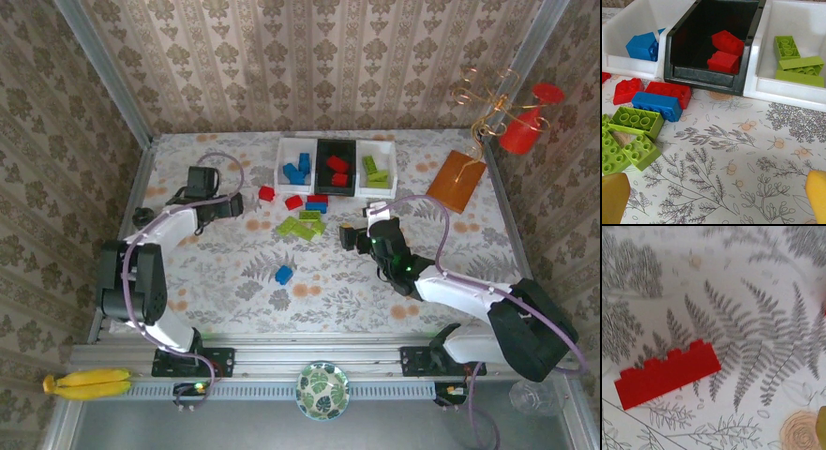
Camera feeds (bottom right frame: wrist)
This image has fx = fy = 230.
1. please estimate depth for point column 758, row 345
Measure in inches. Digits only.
7.2
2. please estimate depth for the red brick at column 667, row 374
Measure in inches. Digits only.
5.7
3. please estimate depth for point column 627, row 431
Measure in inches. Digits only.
6.4
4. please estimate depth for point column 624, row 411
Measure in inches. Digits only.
6.4
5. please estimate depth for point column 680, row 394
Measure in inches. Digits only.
6.7
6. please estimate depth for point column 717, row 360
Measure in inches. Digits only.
5.8
